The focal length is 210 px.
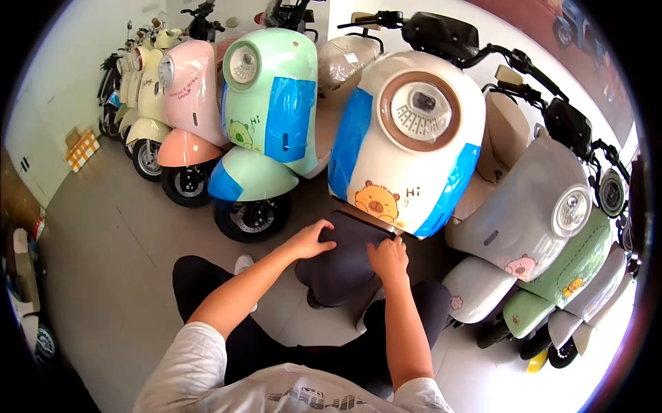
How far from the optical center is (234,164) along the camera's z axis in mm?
762

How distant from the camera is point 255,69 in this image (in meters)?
0.481

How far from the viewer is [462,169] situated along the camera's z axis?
0.399 m

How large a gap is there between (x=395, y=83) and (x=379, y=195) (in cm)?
25.4

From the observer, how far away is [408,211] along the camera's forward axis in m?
0.474

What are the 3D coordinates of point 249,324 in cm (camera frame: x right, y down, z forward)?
(-21.2, 33.8, 52.5)

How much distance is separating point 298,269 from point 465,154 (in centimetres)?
58.9

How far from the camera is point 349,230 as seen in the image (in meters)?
0.591

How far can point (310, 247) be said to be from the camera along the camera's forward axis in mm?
494

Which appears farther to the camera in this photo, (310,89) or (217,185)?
(217,185)

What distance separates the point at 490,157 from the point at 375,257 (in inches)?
32.78

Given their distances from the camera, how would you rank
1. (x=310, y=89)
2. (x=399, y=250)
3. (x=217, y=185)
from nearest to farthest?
(x=399, y=250) < (x=310, y=89) < (x=217, y=185)

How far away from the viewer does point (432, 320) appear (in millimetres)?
417

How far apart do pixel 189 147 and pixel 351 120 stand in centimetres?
90.3

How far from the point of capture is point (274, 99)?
0.555 metres

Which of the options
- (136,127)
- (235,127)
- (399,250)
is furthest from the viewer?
(136,127)

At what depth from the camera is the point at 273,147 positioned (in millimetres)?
652

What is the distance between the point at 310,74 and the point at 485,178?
2.987 ft

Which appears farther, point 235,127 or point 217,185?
point 217,185

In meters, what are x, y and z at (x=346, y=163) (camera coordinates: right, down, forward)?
(0.060, -0.113, 0.519)

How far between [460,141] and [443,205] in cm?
16.8

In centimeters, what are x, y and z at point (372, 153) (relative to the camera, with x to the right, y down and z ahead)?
(10.9, -12.0, 44.3)
